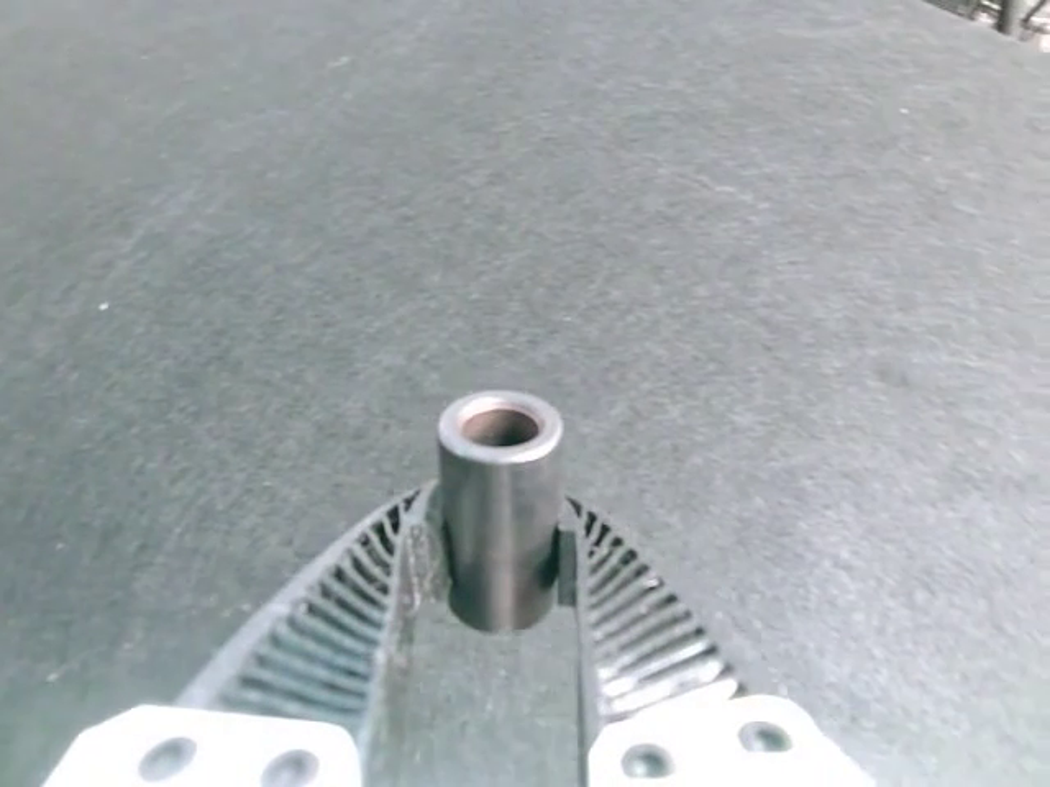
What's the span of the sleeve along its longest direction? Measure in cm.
4.2 cm
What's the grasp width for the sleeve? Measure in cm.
2.0 cm
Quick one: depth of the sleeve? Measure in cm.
11.3 cm
